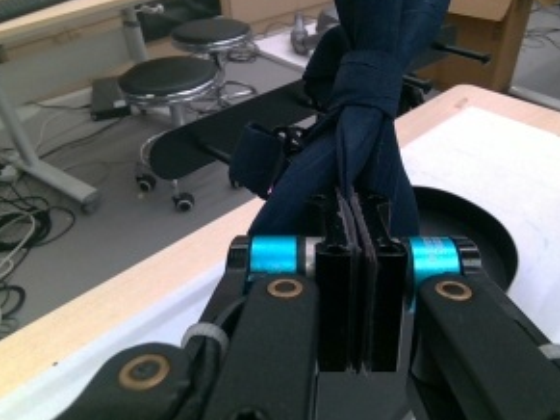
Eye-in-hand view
Tell me the distance from the viewpoint to the navy cloth located at 376,87. 11 cm.
Estimate the distance from the camera to the surface at 276,311. 7 cm.
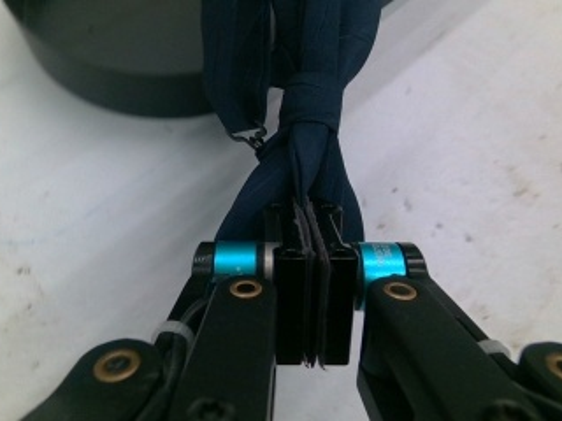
Tell me the distance from the viewpoint to the tray wall located at 116,79. 15 cm.
Estimate the distance from the camera to the surface at 234,279. 8 cm.
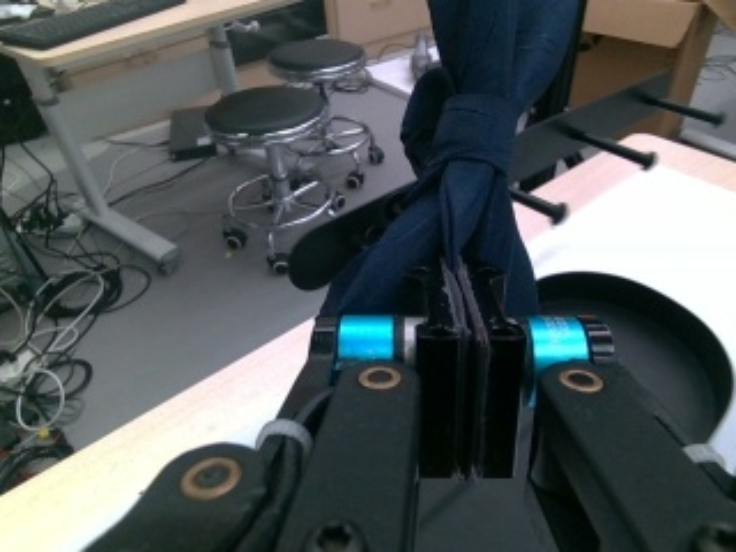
Tell me the distance from the viewpoint to the dark blue cloth located at 477,139. 11 cm.
Estimate the distance from the camera to the surface at 251,263. 153 cm.
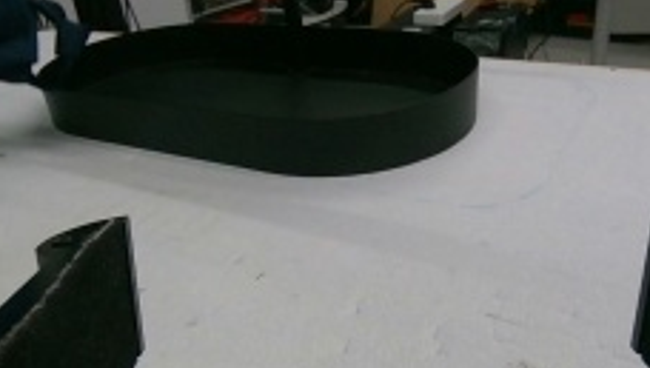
Tell me the distance from the viewpoint to the surface at 323,87. 42 cm.
Estimate the distance from the camera to the surface at 417,360. 18 cm.
